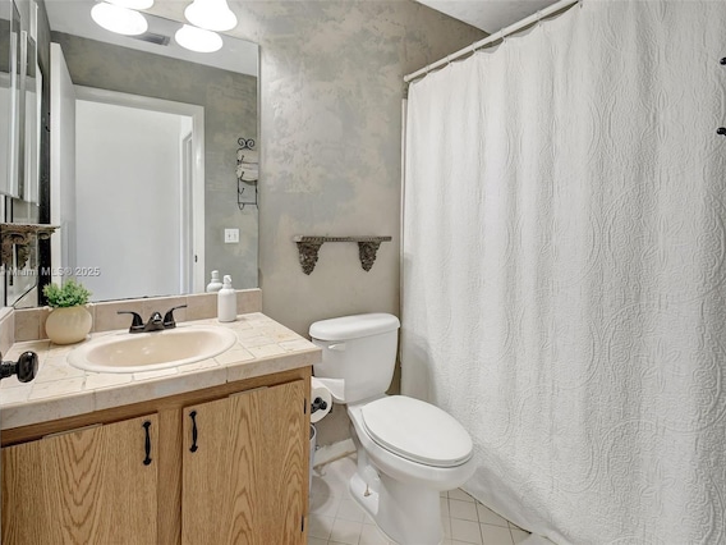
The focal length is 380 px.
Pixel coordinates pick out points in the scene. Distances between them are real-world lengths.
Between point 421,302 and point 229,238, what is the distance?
1.01 meters

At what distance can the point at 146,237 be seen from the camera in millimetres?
1373

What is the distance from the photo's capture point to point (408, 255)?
6.78ft

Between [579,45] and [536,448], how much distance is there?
1.49 metres

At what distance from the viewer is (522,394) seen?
157cm

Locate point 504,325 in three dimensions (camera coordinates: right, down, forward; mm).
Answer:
(588, 222, 1612)

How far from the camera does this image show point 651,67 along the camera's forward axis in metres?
1.19

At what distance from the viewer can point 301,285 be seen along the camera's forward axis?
1788 millimetres

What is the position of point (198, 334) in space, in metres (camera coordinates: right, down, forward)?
(-0.58, 0.22, 1.31)

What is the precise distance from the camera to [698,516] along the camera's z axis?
1.12m

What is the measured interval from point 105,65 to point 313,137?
2.74ft

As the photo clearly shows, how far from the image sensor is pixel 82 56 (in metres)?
1.25

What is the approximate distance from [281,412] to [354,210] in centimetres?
112

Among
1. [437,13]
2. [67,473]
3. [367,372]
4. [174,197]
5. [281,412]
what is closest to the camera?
[67,473]

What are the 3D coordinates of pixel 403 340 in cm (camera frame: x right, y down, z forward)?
(22, 38, 211)

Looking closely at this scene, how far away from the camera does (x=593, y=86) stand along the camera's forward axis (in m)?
1.32

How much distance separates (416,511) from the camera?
4.74 feet

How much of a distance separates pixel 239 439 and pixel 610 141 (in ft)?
4.88

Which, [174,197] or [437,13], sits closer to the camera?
[174,197]

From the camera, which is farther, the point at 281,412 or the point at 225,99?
the point at 225,99

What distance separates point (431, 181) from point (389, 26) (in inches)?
33.5

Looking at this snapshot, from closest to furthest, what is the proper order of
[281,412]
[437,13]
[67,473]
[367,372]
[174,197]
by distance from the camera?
[67,473]
[281,412]
[174,197]
[367,372]
[437,13]

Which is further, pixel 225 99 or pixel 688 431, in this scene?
pixel 225 99
